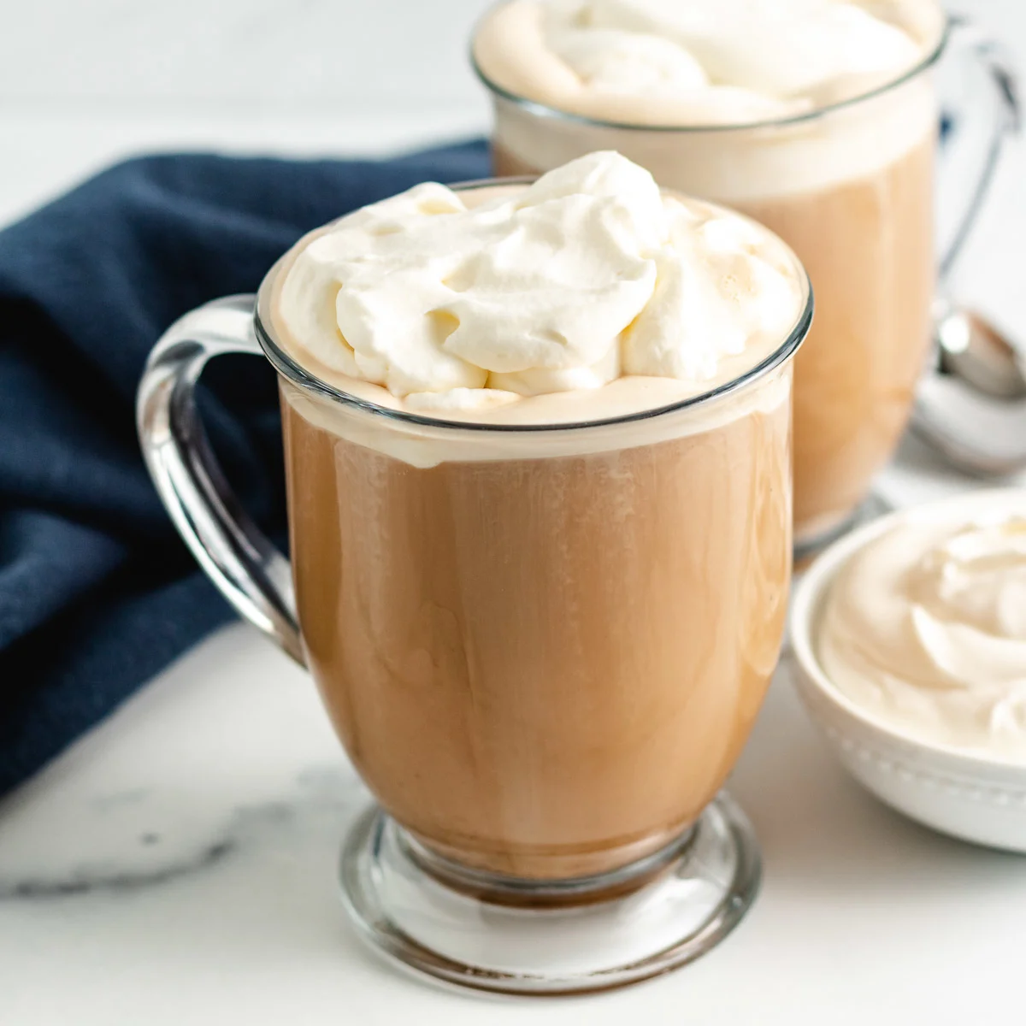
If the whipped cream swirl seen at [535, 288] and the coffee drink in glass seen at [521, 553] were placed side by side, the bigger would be the coffee drink in glass.
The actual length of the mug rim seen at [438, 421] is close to 8.3 cm.
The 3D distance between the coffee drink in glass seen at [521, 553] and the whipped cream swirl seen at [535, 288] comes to 4.2 cm.
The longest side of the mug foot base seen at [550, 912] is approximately 7.1 cm.
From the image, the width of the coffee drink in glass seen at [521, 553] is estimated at 9.3 cm.
